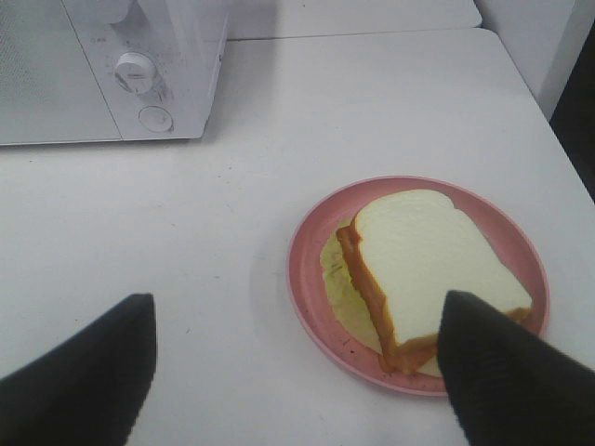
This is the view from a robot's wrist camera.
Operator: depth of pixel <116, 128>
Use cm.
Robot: About 52 cm from the camera.
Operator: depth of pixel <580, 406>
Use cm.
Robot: About 7 cm from the camera.
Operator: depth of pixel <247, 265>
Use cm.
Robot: About 43 cm from the camera.
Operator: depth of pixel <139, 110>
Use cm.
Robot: About 50 cm from the camera.
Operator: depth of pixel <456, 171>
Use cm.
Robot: About 50 cm from the camera.
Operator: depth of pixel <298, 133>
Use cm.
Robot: About 55 cm from the camera.
